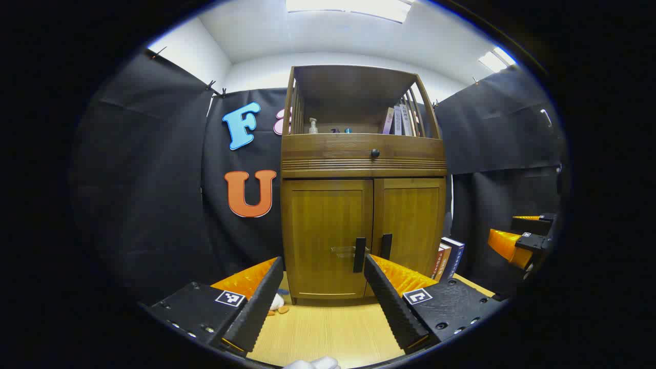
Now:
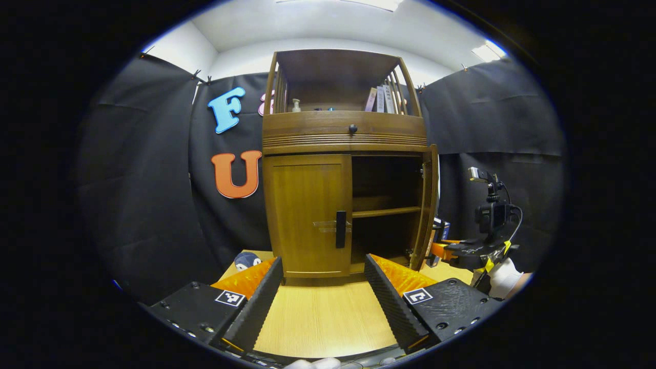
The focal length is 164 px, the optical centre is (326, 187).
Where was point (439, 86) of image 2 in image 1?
[452, 102]
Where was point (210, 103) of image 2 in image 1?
[225, 117]
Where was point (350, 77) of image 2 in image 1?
[367, 96]
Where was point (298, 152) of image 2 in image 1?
[318, 177]
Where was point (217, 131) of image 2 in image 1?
[231, 147]
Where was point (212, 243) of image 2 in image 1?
[221, 258]
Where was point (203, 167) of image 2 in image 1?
[215, 183]
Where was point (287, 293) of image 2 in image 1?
[298, 312]
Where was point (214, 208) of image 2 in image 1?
[226, 225]
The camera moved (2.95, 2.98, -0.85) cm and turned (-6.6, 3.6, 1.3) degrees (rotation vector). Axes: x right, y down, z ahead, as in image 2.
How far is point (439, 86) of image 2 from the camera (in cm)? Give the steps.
Same point in image 1: (452, 102)
Lens distortion: too large to triangulate
Depth by eye: about 77.8 cm
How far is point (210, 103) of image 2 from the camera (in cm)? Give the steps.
Same point in image 1: (225, 117)
Lens distortion: too large to triangulate
Depth by eye: about 71.7 cm
